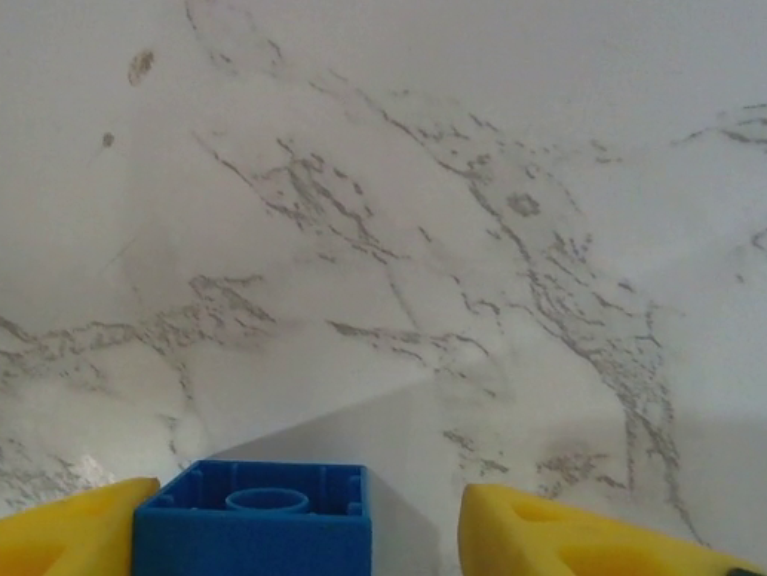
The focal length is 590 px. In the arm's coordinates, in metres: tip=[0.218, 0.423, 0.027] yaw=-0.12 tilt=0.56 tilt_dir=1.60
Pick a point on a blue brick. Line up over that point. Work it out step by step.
Blue brick: pixel (252, 557)
Going straight down, the gripper lands at: (313, 512)
Offset right in the picture ≈ -0.006 m
Offset up in the picture ≈ -0.002 m
Picture right, in the arm's axes = (cos(yaw), sin(yaw)) = (cos(-0.12), sin(-0.12)) = (0.993, -0.120)
Picture up, in the arm's axes = (-sin(yaw), cos(yaw)) = (0.120, 0.993)
Move = offset right × picture right + offset up × picture up = -0.006 × (0.993, -0.120) + (-0.002) × (0.120, 0.993) = (-0.006, -0.001) m
Goal = tip + move = (0.218, 0.423) + (-0.006, -0.001) = (0.212, 0.422) m
Length of the move = √((-0.006)² + (-0.001)²) = 0.006 m
Lined up before moving (within 0.02 m)? 0.006 < 0.02, so yes
